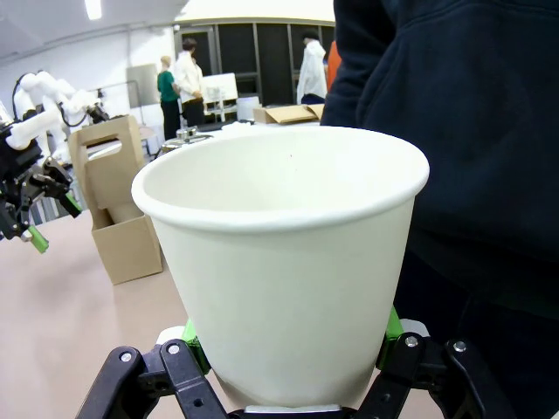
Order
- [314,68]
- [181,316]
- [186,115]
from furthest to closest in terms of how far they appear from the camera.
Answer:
[186,115] → [314,68] → [181,316]

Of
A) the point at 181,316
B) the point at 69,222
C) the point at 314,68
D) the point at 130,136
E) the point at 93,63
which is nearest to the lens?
the point at 181,316

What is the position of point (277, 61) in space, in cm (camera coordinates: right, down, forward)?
(-4.2, -316.7, 598.9)

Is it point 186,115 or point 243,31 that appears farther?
point 243,31

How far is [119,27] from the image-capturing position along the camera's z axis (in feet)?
14.743

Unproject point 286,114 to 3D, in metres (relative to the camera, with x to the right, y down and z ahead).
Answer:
(0.041, -0.547, 1.656)

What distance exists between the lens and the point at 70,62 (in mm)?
4316

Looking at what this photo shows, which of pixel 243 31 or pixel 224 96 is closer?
pixel 224 96

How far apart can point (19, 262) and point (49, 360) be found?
13.99 inches

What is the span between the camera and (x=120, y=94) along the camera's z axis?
4.972 m

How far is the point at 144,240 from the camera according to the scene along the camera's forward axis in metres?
0.422

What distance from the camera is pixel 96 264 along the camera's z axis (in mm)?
478

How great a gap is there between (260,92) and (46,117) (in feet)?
20.365

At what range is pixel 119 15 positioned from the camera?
3853 millimetres

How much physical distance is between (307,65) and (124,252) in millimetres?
3260

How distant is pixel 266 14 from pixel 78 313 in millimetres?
6639

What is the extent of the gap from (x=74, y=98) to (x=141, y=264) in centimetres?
191.7

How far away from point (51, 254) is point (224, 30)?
6122mm

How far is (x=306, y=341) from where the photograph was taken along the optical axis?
0.079m

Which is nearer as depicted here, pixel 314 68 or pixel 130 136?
pixel 130 136

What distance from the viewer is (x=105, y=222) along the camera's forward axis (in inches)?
18.90

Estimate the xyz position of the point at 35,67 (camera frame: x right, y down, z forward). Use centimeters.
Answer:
(-433.9, -264.8, 399.1)

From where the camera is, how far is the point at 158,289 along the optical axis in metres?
0.408
